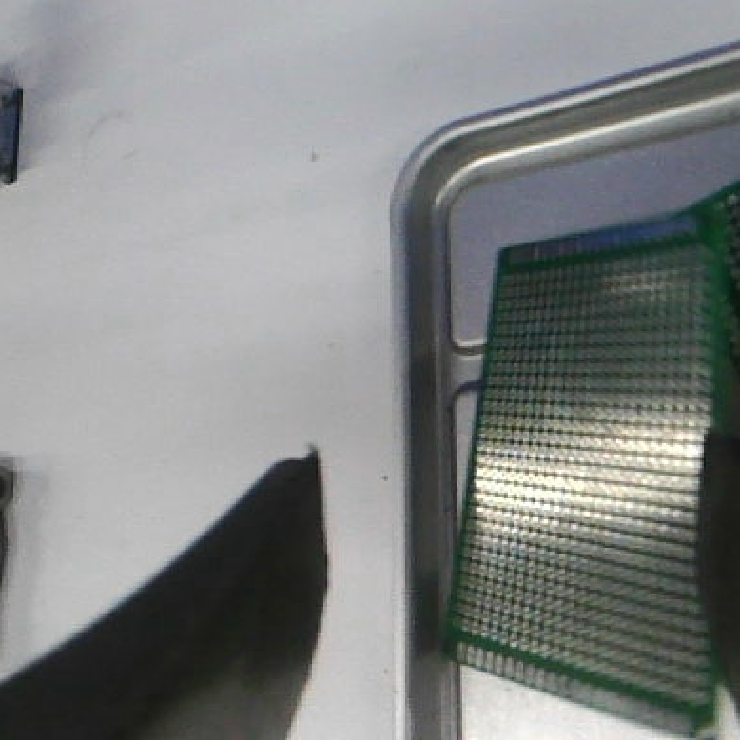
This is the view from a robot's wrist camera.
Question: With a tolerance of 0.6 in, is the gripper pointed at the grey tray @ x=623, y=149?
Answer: No

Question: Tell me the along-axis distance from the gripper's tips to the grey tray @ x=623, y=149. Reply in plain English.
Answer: Counting only the direction the gripper points, the grey tray @ x=623, y=149 is ahead of the jaw tips by 8.7 cm.

